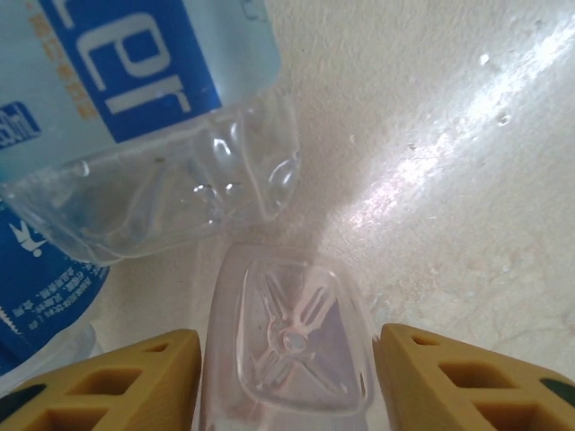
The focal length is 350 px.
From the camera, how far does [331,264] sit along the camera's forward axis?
0.13m

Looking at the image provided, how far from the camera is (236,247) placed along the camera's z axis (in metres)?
0.13

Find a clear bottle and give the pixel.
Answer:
(292, 345)

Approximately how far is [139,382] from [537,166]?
0.13m

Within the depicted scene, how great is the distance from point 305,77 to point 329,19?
1.6cm

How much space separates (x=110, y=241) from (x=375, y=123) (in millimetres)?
82

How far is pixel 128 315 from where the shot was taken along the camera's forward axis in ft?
0.46

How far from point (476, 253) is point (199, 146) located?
0.12 meters

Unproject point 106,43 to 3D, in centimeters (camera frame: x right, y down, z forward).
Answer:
(-2.1, -2.0, 4.2)

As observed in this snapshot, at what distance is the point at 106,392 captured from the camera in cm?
7.3

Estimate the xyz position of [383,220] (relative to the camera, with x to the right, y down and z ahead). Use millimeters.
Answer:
(35, 3, 123)

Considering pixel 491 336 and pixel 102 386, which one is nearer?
pixel 102 386

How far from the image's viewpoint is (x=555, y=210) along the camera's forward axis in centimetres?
12.3

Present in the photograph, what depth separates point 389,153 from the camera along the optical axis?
0.366 ft

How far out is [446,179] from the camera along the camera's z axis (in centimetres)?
11.6

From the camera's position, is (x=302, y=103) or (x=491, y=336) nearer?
(x=302, y=103)

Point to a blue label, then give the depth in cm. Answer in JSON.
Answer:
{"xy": [136, 81], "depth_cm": 4.4}

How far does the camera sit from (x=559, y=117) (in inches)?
4.24

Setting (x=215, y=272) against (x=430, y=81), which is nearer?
(x=430, y=81)
